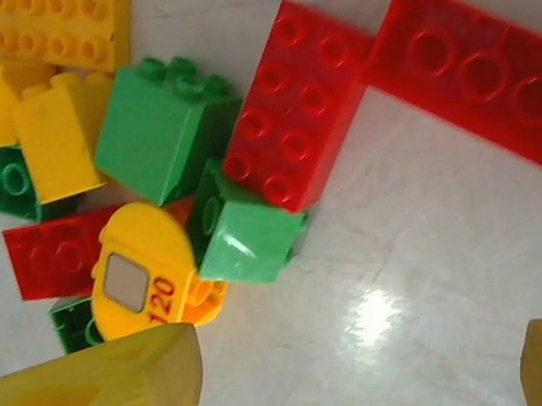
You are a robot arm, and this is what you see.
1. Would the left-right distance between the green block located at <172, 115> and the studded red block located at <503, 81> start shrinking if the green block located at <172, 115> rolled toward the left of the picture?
no
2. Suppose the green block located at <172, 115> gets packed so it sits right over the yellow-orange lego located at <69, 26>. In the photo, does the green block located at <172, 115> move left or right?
left
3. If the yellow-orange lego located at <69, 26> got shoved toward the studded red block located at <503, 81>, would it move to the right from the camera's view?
yes
